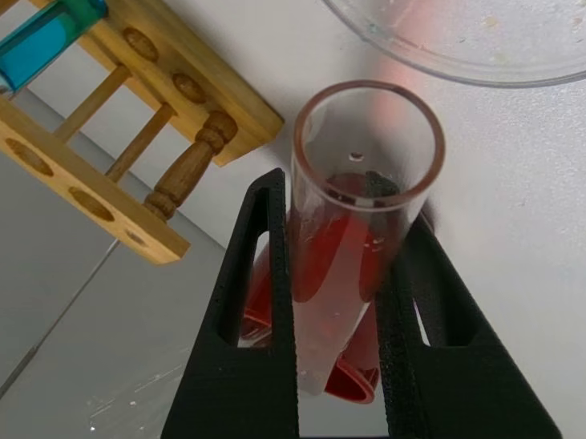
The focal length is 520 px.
What's the range from the camera to the dish at pixel (521, 41)? ~12.2cm
What's the range from the camera to the surface at (240, 121)? ~24.8cm
What's the range from the camera to the surface at (475, 42)? ~12.7cm
What's the range from the camera to the surface at (337, 432)? ~51.3cm
What's the range from the camera to the surface at (558, 345)? ~30.1cm
